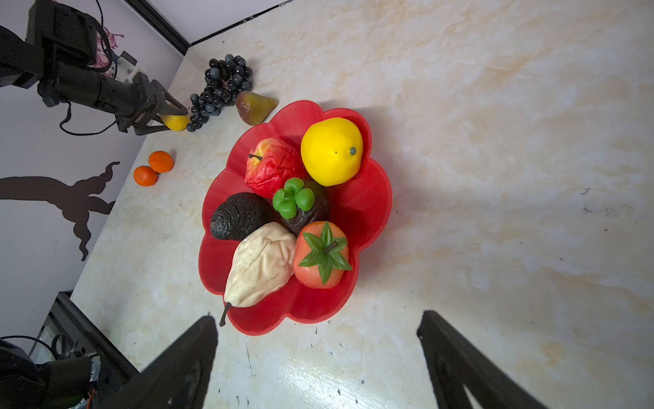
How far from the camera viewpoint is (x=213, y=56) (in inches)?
23.81

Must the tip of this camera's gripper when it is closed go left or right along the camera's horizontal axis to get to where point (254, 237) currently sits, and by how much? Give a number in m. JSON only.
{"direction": "left", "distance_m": 0.068}

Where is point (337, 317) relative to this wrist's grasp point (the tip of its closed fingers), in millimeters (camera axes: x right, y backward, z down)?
(19, -144, 67)

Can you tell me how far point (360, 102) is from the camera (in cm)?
32.1

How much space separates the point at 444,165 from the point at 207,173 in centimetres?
39.7

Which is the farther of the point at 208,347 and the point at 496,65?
the point at 496,65

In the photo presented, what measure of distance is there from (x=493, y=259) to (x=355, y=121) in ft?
0.579

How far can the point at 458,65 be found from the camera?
27.0 centimetres

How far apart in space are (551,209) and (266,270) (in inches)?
10.00

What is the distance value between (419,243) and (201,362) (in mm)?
202

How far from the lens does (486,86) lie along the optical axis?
0.810 ft

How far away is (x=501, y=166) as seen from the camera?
21.6 cm

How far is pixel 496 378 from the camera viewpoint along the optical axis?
63mm

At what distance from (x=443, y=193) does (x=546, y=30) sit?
0.192 meters

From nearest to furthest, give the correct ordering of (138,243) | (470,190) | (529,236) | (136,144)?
(529,236), (470,190), (138,243), (136,144)

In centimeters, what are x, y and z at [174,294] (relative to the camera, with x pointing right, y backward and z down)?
(-23.3, -37.0, 14.7)

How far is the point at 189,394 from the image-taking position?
80mm

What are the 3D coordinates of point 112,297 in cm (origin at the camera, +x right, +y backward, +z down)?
(-40.5, -44.9, 18.5)

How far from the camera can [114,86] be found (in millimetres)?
398

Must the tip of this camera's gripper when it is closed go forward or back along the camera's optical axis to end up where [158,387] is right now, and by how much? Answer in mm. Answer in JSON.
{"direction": "back", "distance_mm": 32}

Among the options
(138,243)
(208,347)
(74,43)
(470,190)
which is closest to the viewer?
(208,347)

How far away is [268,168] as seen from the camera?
263 millimetres

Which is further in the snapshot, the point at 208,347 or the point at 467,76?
the point at 467,76

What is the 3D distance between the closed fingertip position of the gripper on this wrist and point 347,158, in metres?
0.152

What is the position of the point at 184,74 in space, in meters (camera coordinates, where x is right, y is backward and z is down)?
(-0.382, -0.653, -0.324)

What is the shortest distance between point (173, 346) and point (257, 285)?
15.2 cm

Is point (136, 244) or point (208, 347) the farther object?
point (136, 244)
